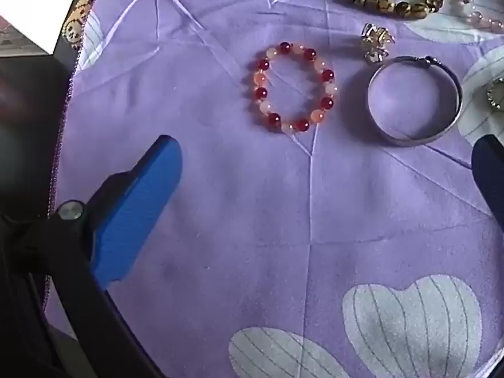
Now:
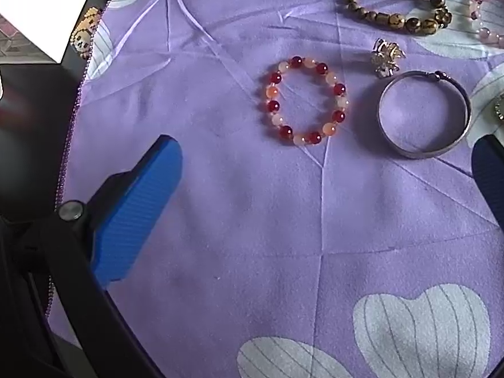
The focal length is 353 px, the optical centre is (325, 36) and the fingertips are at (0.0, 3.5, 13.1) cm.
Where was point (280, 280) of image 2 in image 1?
[269, 270]
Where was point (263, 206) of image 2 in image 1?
[252, 195]
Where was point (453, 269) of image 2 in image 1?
[444, 260]
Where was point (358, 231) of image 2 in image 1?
[347, 220]
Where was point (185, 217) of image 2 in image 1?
[176, 207]
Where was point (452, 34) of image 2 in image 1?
[443, 18]
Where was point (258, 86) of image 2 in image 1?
[245, 74]
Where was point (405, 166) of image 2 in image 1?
[395, 154]
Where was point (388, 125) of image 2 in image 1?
[377, 112]
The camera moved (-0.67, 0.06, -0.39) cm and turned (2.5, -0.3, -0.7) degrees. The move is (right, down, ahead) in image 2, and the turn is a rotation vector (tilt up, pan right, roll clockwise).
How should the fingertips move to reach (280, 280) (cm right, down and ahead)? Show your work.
Match in image 1: (269, 270)
Lens distortion: too large to triangulate
Depth by eye ≈ 16.7 cm
Right of the camera ≈ -2.6 cm
Down from the camera ≈ 14.1 cm
Offset = (right, down, depth) − fingertips = (-2.6, 14.1, 16.7) − (0.0, 3.5, 13.1) = (-2.6, 10.6, 3.6) cm
Is that point where the fingertips would close? no
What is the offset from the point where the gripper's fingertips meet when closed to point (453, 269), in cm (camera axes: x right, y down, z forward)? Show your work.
Match in image 1: (444, 260)
Lens distortion: too large to triangulate
Depth by eye ≈ 15.8 cm
Right of the camera ≈ 7.2 cm
Down from the camera ≈ 13.2 cm
Offset = (right, down, depth) − fingertips = (7.2, 13.2, 15.8) − (0.0, 3.5, 13.1) = (7.2, 9.7, 2.7) cm
Is that point where the fingertips would close? no
